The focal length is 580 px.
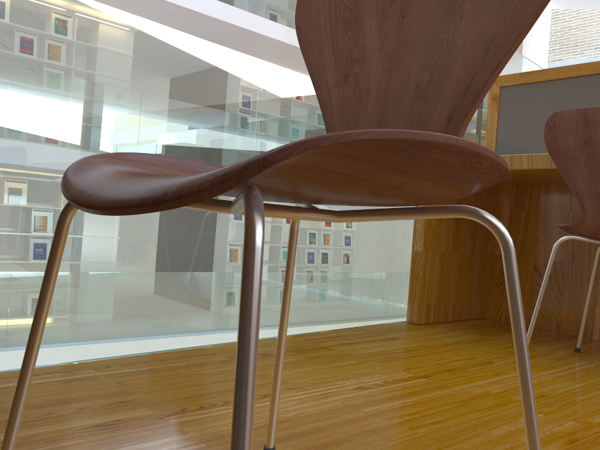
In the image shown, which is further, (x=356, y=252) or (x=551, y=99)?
(x=551, y=99)

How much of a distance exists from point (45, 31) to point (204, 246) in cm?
60

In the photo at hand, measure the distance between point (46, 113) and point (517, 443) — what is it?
3.49 feet

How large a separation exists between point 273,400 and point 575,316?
1687 millimetres

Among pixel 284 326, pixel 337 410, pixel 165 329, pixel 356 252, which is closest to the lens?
pixel 284 326

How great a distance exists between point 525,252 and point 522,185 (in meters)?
0.27

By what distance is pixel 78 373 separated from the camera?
1162mm

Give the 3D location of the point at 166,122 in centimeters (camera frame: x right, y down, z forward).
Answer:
(-31, -24, 136)

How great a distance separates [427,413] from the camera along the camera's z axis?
1078mm

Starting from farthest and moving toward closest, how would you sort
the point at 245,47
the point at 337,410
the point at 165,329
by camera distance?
the point at 245,47 → the point at 165,329 → the point at 337,410

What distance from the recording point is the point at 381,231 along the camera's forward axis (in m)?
2.01

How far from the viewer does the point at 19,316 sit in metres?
1.15

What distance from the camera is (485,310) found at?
239 centimetres

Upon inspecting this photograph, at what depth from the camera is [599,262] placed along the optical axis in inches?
81.3

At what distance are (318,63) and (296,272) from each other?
3.38ft

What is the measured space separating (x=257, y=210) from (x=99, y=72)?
3.39 ft

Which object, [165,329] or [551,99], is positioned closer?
[165,329]

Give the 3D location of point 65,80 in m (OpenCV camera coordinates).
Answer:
(-0.48, -0.29, 1.19)

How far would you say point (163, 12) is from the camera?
23.0 feet

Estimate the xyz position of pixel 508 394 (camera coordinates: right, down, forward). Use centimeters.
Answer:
(45, 37, 125)

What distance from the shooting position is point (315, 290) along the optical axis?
178 cm

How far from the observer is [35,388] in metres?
1.05
